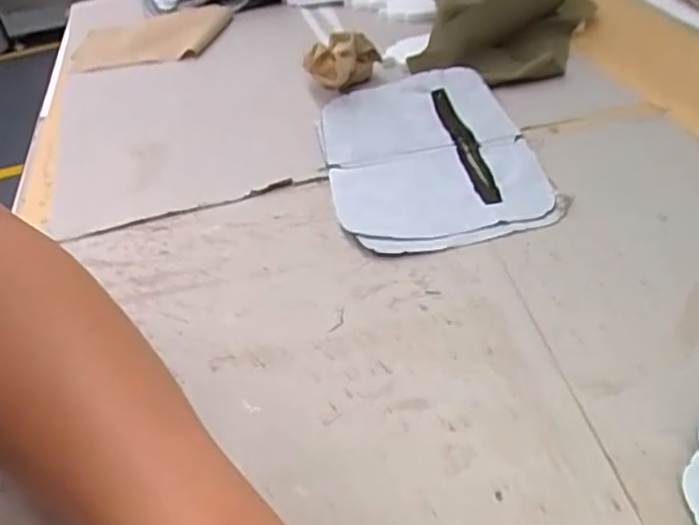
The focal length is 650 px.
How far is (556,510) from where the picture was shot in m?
0.25

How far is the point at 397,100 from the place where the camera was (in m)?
0.51

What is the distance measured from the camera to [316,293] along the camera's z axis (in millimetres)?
354

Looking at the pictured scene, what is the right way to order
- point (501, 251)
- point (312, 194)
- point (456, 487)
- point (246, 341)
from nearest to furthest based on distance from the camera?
point (456, 487) < point (246, 341) < point (501, 251) < point (312, 194)

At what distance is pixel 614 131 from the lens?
447 mm

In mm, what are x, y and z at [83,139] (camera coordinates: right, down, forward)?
(-328, -151, 795)

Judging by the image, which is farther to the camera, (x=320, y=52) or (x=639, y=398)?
(x=320, y=52)

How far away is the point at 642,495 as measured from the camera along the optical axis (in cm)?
24.7

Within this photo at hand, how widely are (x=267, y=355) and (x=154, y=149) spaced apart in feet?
1.63

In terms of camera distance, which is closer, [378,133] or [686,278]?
[686,278]

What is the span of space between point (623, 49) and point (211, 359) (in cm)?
41.0

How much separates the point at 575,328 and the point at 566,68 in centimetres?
28.5

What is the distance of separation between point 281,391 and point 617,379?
0.15 meters

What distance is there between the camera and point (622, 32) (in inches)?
21.17

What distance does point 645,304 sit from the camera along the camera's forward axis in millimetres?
319

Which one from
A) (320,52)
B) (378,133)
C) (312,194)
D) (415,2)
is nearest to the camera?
(312,194)

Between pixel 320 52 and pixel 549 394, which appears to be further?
pixel 320 52

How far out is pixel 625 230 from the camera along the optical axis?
362mm

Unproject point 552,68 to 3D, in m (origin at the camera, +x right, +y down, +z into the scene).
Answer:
(0.160, -0.153, 0.511)

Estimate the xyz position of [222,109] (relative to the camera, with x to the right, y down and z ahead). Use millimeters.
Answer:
(-127, -153, 647)

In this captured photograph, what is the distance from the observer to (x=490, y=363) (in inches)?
12.07

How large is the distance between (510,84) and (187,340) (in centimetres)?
34.0

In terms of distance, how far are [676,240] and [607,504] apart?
17.0 cm
